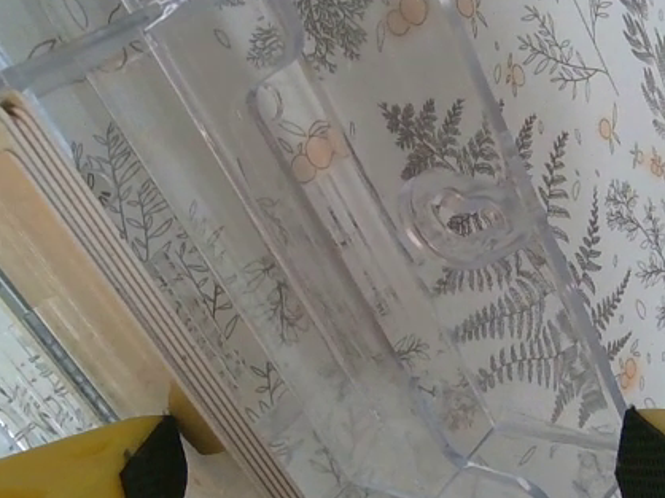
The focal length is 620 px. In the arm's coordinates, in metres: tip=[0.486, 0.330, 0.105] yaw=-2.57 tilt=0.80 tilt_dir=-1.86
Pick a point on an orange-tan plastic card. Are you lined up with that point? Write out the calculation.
Orange-tan plastic card: pixel (26, 253)
Where the gripper would land if it went straight down: (200, 359)
Error right in the picture ≈ -0.046 m
Error up in the picture ≈ 0.030 m
Picture right, in the arm's axes = (cos(yaw), sin(yaw)) = (cos(-2.57), sin(-2.57)) = (-0.841, -0.541)
Picture up, in the arm's axes = (-sin(yaw), cos(yaw)) = (0.541, -0.841)
Move = error right × picture right + error up × picture up = -0.046 × (-0.841, -0.541) + 0.030 × (0.541, -0.841) = (0.055, 0.000) m
New position = tip + move = (0.486, 0.330) + (0.055, 0.000) = (0.541, 0.330) m
Distance to move = √(0.055² + 0.000²) = 0.055 m
Lined up (within 0.02 m)? 0.055 ≥ 0.02, so no
